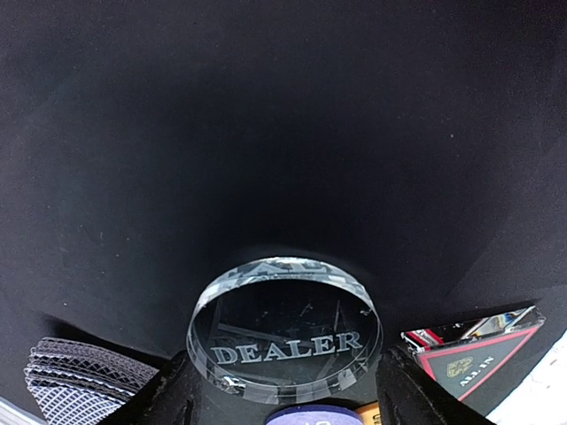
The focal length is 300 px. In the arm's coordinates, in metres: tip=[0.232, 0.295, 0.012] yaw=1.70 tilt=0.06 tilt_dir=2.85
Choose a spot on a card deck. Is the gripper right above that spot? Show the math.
Card deck: pixel (75, 380)
Where the gripper would land: (289, 365)
Gap right in the image ≈ -0.078 m
Gap up in the image ≈ -0.001 m
Image right, in the arm's axes = (cos(yaw), sin(yaw)) = (cos(1.70), sin(1.70)) = (-0.129, 0.992)
Image up, in the arm's axes = (-sin(yaw), cos(yaw)) = (-0.992, -0.129)
Move = gap right × image right + gap up × image up = -0.078 × (-0.129, 0.992) + (-0.001) × (-0.992, -0.129) = (0.011, -0.077) m
New position = tip + move = (0.232, 0.295) + (0.011, -0.077) = (0.243, 0.218) m
Length of the move = √(0.011² + (-0.077)²) = 0.078 m
Lined up (within 0.02 m)? 0.078 ≥ 0.02, so no
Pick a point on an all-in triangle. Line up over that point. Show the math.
All-in triangle: pixel (474, 350)
Where the gripper would land: (289, 365)
Gap right in the image ≈ 0.069 m
Gap up in the image ≈ 0.001 m
Image right, in the arm's axes = (cos(yaw), sin(yaw)) = (cos(1.70), sin(1.70)) = (-0.129, 0.992)
Image up, in the arm's axes = (-sin(yaw), cos(yaw)) = (-0.992, -0.129)
Move = gap right × image right + gap up × image up = 0.069 × (-0.129, 0.992) + 0.001 × (-0.992, -0.129) = (-0.010, 0.068) m
New position = tip + move = (0.232, 0.295) + (-0.010, 0.068) = (0.222, 0.363) m
Length of the move = √((-0.010)² + 0.068²) = 0.069 m
Lined up already (within 0.02 m)? 0.069 ≥ 0.02, so no
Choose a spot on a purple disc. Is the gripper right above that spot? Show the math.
Purple disc: pixel (310, 414)
Where the gripper would land: (289, 365)
Gap right in the image ≈ 0.009 m
Gap up in the image ≈ -0.035 m
Image right, in the arm's axes = (cos(yaw), sin(yaw)) = (cos(1.70), sin(1.70)) = (-0.129, 0.992)
Image up, in the arm's axes = (-sin(yaw), cos(yaw)) = (-0.992, -0.129)
Move = gap right × image right + gap up × image up = 0.009 × (-0.129, 0.992) + (-0.035) × (-0.992, -0.129) = (0.034, 0.013) m
New position = tip + move = (0.232, 0.295) + (0.034, 0.013) = (0.266, 0.308) m
Length of the move = √(0.034² + 0.013²) = 0.036 m
Lined up (within 0.02 m)? 0.036 ≥ 0.02, so no
